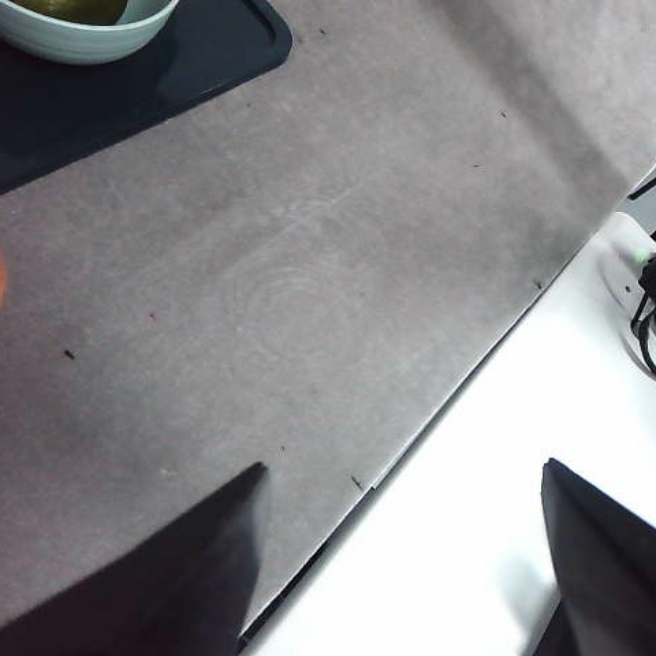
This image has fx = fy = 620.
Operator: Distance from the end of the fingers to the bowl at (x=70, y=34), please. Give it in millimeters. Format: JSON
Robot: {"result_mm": 318}
